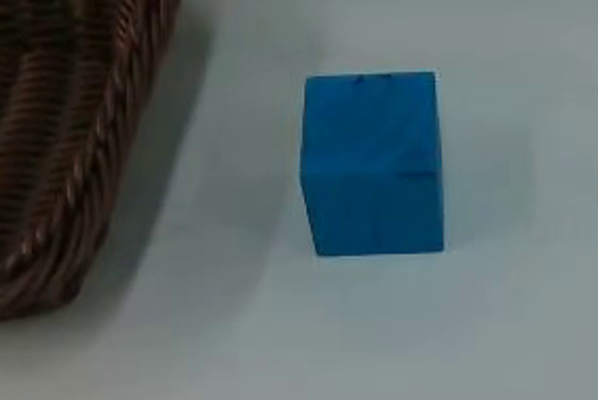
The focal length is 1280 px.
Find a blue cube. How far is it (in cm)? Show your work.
Position in the image: (368, 125)
Edge pixels: (367, 74), (374, 252)
Apparent size = √((374 - 367)² + (252 - 74)²) = 178 px
Physical size ≈ 6.6 cm
Depth = focal length × physical size / apparent size = 1280 × 6.6 / 178 = 47.5 cm
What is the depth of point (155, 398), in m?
0.45
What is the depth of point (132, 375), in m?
0.46
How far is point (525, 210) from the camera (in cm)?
49.7
